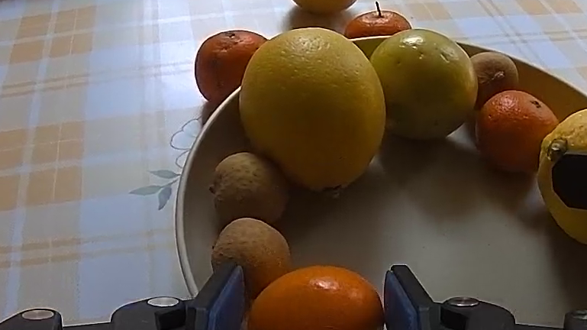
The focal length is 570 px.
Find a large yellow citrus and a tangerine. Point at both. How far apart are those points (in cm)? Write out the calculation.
Large yellow citrus: pixel (310, 92), depth ≈ 19.6 cm
Tangerine: pixel (220, 61), depth ≈ 24.2 cm
Offset in the image plane ≈ 4.2 cm
Depth offset = 24.2 - 19.6 = 4.6 cm
Straight-line distance = √(offset in the image plane² + depth offset²) = √(4.2² + 4.6²) = 6.2 cm
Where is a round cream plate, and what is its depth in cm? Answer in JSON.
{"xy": [471, 230], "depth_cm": 21.6}
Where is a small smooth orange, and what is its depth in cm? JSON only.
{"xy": [314, 326], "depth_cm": 13.4}
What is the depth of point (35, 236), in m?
0.206
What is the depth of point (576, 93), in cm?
24.6
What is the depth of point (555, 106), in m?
0.249
